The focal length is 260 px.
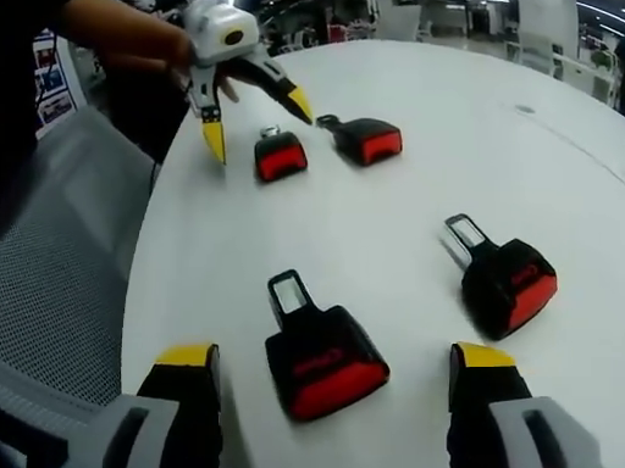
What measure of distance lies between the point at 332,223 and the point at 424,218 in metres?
0.07

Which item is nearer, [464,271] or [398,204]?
[464,271]

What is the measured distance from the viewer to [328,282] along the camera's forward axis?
6.30 inches

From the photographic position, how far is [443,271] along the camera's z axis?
146 millimetres

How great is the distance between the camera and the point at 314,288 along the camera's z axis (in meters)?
0.16

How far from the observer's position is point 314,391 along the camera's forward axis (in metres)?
0.09

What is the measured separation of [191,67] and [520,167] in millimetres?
389

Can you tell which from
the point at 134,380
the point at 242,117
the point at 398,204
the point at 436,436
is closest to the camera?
the point at 436,436

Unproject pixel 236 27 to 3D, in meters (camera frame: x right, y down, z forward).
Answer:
(-0.086, -0.222, 0.201)

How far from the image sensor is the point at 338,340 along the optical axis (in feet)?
0.35

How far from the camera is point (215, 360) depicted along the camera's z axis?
0.10m

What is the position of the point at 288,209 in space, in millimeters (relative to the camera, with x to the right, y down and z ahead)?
(-21, -22, 222)

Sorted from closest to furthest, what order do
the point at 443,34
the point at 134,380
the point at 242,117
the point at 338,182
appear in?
the point at 134,380 → the point at 338,182 → the point at 242,117 → the point at 443,34

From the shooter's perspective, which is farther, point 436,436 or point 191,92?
point 191,92

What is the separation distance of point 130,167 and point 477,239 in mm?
467

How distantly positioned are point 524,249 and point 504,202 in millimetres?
82

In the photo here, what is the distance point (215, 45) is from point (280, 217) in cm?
20.5

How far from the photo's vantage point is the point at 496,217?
16.3cm

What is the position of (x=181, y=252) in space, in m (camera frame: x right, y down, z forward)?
(-0.119, 0.017, 0.212)

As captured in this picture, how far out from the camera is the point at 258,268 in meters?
0.18

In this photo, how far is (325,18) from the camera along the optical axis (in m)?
3.67

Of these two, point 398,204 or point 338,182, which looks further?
point 338,182

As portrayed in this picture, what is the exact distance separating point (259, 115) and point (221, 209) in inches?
11.45
